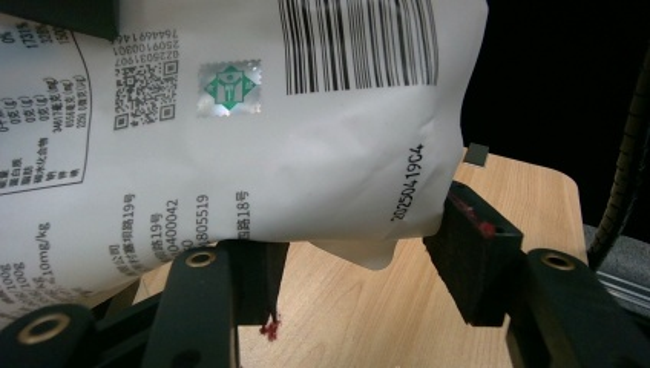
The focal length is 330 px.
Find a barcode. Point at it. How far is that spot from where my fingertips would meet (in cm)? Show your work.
Where the fingertips would meet: at (353, 206), depth ≈ 11.4 cm
Barcode: at (359, 42), depth ≈ 6.1 cm
Ahead = object depth − fingertip depth = 6.1 − 11.4 = -5.3 cm
Right of the fingertips ≈ -0.3 cm
Down from the fingertips ≈ -3.3 cm
Distance = √(ahead² + right² + down²) = √((-5.3)² + (-0.3)² + (-3.3)²) = 6.3 cm
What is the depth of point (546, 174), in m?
0.33
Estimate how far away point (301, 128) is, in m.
0.06
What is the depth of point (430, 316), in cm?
19.7
